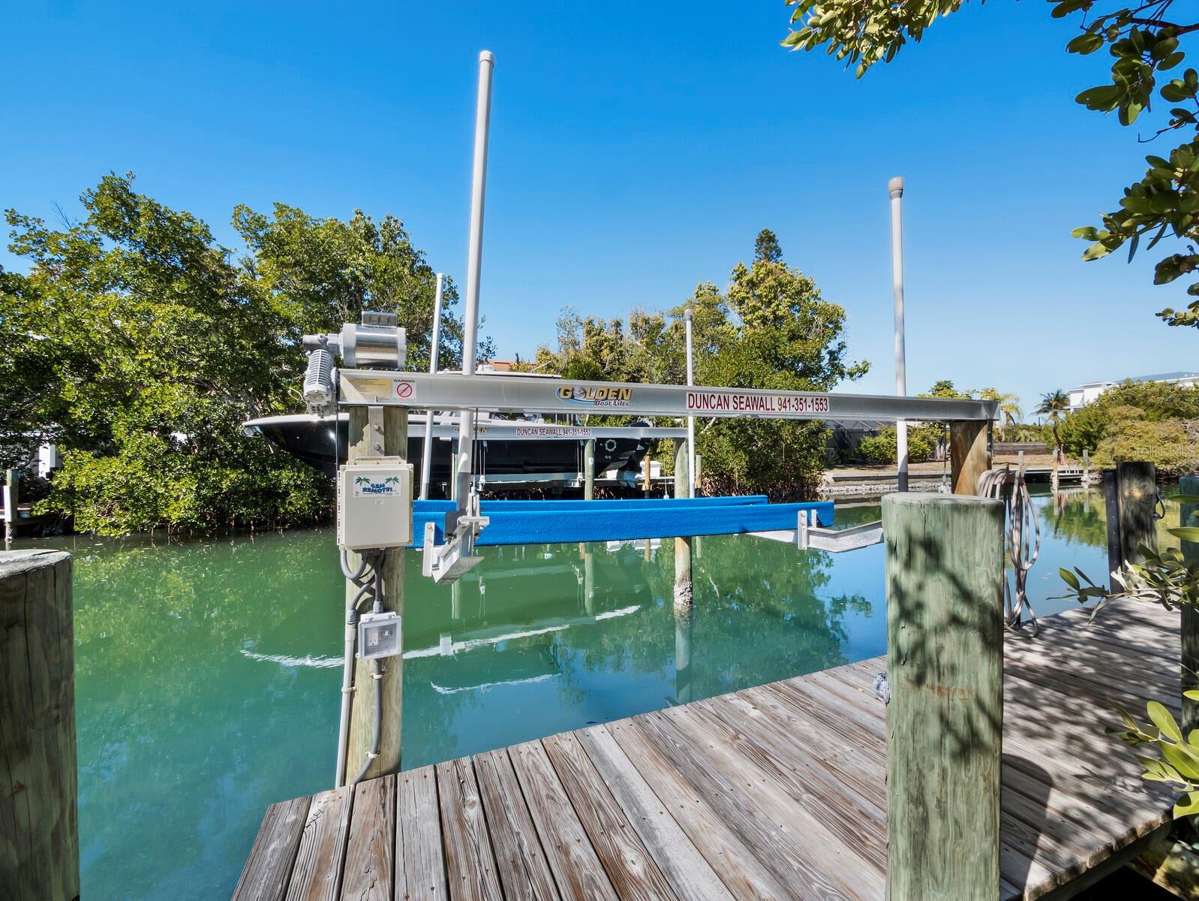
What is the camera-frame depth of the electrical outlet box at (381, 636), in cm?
186.0
